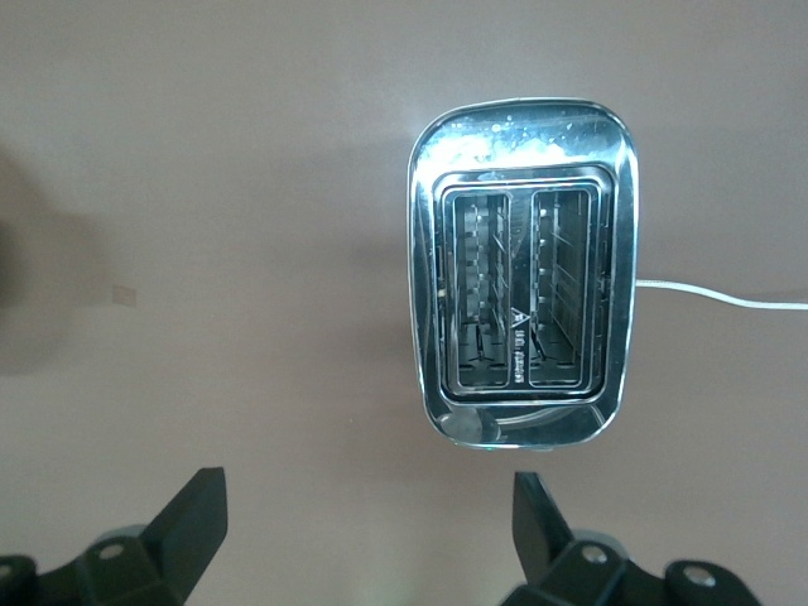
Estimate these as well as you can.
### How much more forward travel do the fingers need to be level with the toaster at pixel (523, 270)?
18.3 cm

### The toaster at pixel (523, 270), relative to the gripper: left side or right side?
right

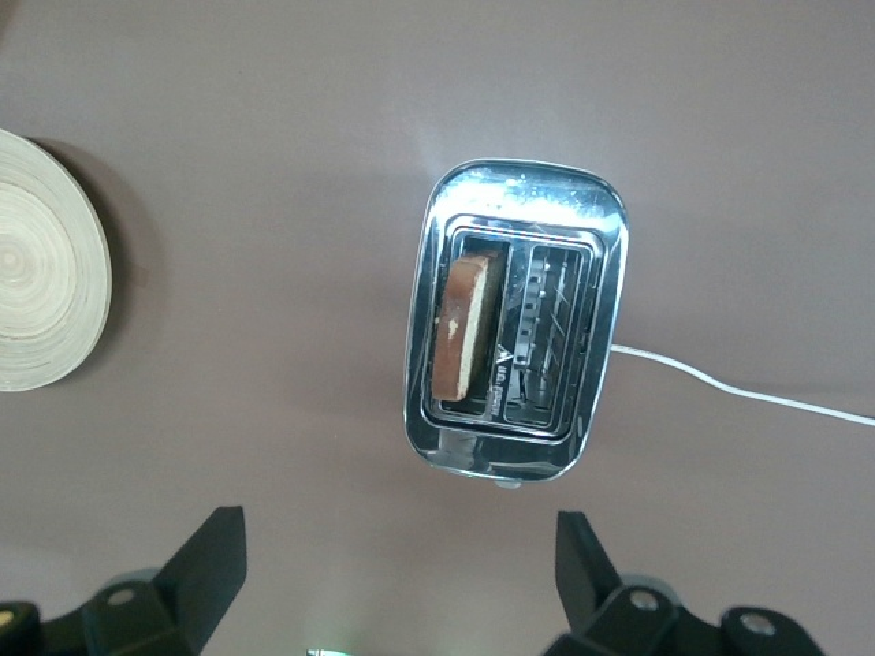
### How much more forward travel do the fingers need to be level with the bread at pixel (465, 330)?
19.5 cm

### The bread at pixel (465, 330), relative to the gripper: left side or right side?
right

